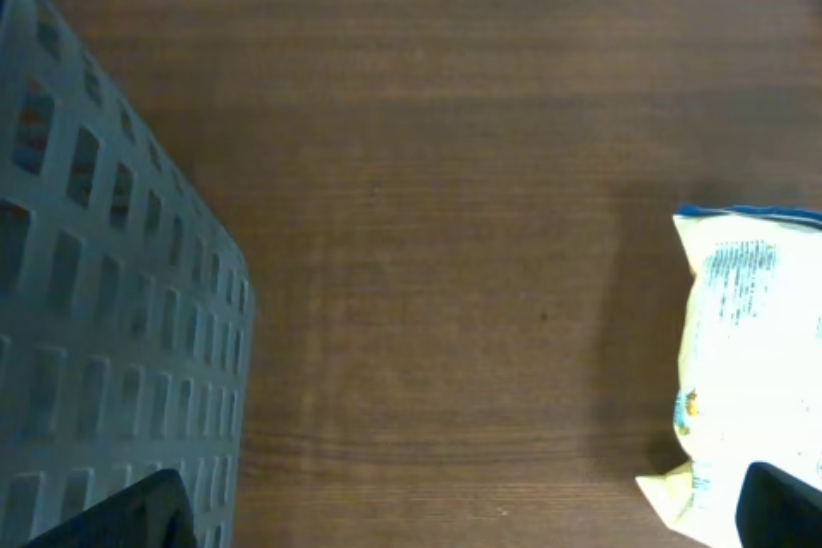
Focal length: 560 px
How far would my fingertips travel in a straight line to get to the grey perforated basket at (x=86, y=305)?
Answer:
My estimate: 157 millimeters.
